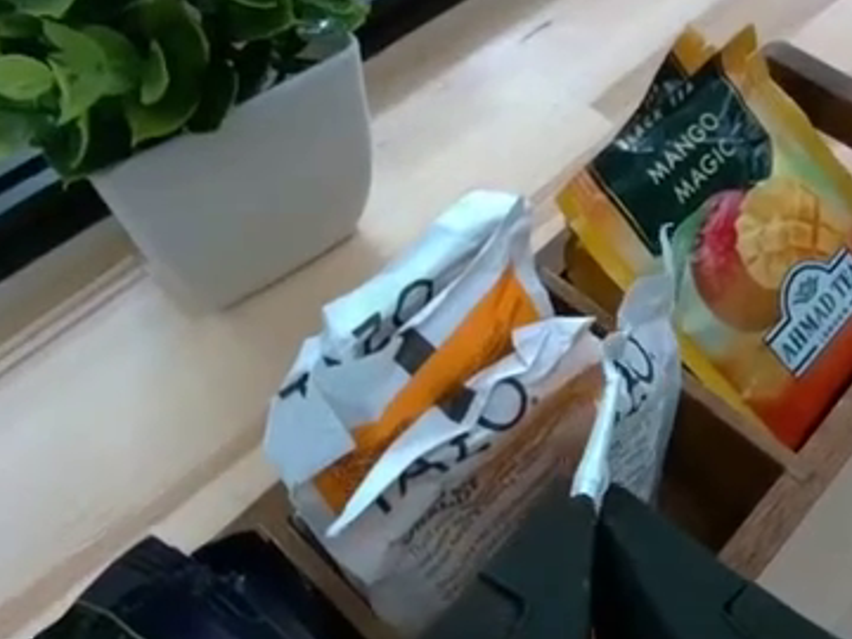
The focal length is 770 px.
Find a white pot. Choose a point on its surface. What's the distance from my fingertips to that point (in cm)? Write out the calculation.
Where the fingertips would meet: pixel (602, 525), depth ≈ 11.0 cm
White pot: pixel (237, 197), depth ≈ 18.4 cm
Forward = object depth − fingertip depth = 18.4 − 11.0 = 7.4 cm
Right of the fingertips ≈ -8.1 cm
Down from the fingertips ≈ -6.6 cm
Total distance = √(forward² + right² + down²) = √(7.4² + (-8.1)² + (-6.6)²) = 12.8 cm
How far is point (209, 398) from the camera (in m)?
0.209
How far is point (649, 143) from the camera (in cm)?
16.5
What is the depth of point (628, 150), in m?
0.164
